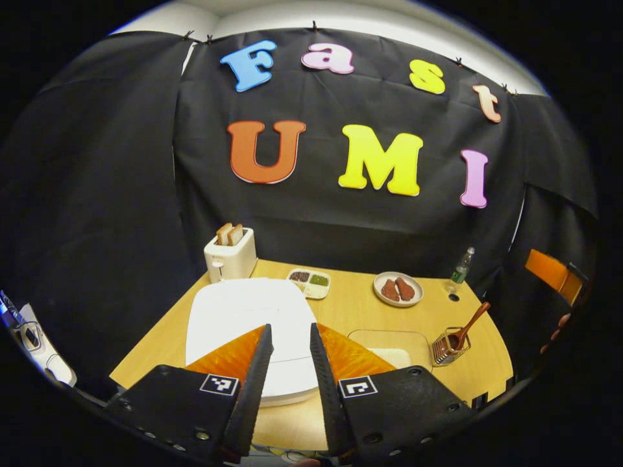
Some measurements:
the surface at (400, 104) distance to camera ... 0.62 m
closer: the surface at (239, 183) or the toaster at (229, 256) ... the toaster at (229, 256)
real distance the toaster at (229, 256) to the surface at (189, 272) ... 0.48 m
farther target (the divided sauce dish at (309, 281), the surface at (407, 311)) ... the divided sauce dish at (309, 281)
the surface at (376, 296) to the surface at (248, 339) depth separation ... 0.54 m
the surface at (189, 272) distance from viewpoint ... 0.85 m
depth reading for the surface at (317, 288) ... 0.67 m
